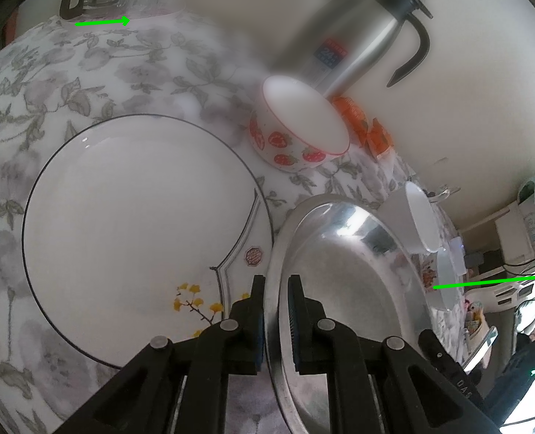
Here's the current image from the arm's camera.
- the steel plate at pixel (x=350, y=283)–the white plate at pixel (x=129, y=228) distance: 18 centimeters
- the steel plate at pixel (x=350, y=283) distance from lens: 17 centimeters
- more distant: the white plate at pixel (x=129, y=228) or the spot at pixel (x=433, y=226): the spot at pixel (x=433, y=226)
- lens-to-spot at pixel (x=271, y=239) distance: 17 centimeters
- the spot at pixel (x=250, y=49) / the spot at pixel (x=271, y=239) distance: 37 centimeters
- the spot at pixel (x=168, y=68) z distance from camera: 22 centimeters
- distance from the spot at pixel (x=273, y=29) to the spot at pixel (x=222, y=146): 38 centimeters
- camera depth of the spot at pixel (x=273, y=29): 35 centimeters
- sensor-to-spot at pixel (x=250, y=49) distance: 33 centimeters
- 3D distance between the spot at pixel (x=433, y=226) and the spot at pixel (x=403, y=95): 31 centimeters
